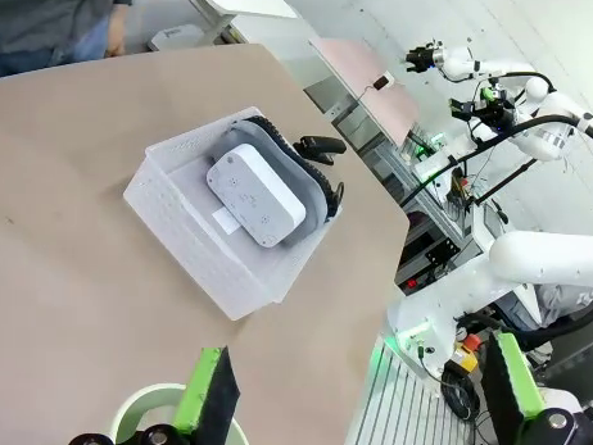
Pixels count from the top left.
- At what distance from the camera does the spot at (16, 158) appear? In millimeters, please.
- 415 mm
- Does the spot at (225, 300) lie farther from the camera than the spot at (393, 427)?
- no
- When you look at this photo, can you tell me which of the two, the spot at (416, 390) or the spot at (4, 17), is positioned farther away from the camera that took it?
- the spot at (416, 390)
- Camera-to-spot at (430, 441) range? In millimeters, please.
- 891 mm
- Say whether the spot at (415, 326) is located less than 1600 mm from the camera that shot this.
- yes
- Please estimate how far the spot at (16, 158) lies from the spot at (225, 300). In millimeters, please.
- 274 mm
